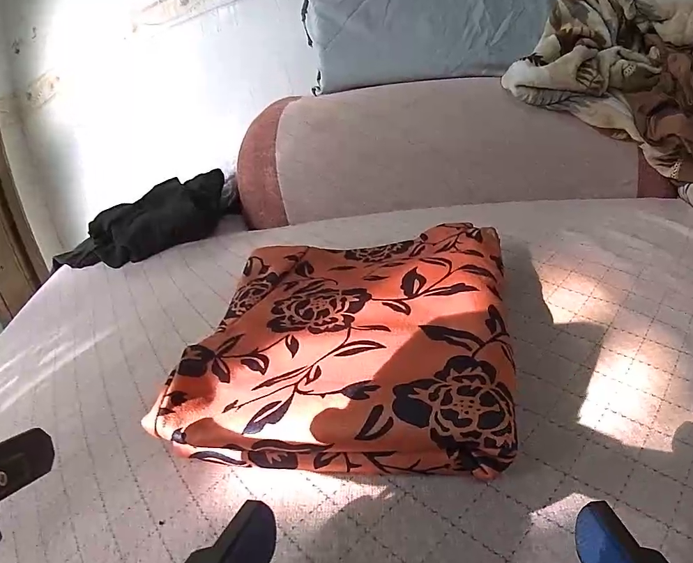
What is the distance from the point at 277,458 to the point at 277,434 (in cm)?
2.4

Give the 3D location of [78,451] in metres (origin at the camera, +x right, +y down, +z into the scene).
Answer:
(-0.243, 0.128, 0.302)

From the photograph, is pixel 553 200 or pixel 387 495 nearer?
pixel 387 495

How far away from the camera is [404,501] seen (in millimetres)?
209

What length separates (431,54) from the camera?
2.397 feet

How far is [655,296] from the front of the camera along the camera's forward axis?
337 mm

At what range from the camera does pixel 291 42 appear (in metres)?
0.880

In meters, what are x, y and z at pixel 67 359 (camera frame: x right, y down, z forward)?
(-0.366, 0.075, 0.466)

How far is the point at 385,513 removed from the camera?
8.05 inches

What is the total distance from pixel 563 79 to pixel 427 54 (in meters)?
0.263

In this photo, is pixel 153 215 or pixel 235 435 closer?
pixel 235 435

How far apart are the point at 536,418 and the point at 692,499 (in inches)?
4.51

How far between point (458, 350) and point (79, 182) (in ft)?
4.237

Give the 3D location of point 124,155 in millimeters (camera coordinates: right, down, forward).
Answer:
(-626, -383, 1059)

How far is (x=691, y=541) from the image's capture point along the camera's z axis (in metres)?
0.136

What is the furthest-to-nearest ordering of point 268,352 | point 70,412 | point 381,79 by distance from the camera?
point 381,79
point 70,412
point 268,352

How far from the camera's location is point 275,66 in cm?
91.1

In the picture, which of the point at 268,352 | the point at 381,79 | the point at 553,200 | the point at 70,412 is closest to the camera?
the point at 268,352

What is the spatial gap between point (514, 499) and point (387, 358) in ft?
0.368

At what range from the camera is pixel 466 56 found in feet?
2.360

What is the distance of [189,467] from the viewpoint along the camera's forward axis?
0.262 meters

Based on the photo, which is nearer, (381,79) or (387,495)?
(387,495)
